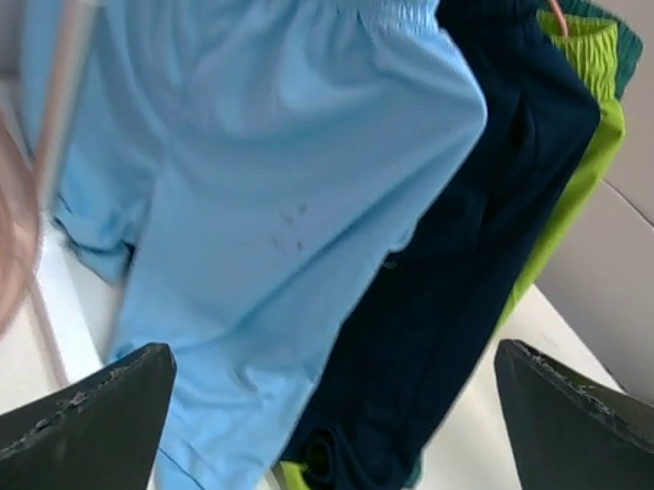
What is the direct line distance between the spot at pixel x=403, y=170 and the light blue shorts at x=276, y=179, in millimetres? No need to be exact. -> 111 mm.
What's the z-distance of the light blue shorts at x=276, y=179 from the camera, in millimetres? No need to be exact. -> 433 mm.
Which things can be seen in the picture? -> I can see light blue, navy, lime green and dark green garments, two dark gripper fingers, and a blurry pinkish-brown rod or tube on the left.
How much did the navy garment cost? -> The photo doesn't show a price, so I can't tell.
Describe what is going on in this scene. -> Several garments with gathered, elastic-looking waistbands are bunched together against a pale background, with a light blue one in front and navy, lime green and dark green ones behind it. Two dark gripper fingers reach in from the lower corners, and a blurry pinkish-brown rod or tube is close to the camera on the left.
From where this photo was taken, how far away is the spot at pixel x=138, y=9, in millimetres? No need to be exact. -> 463 mm.
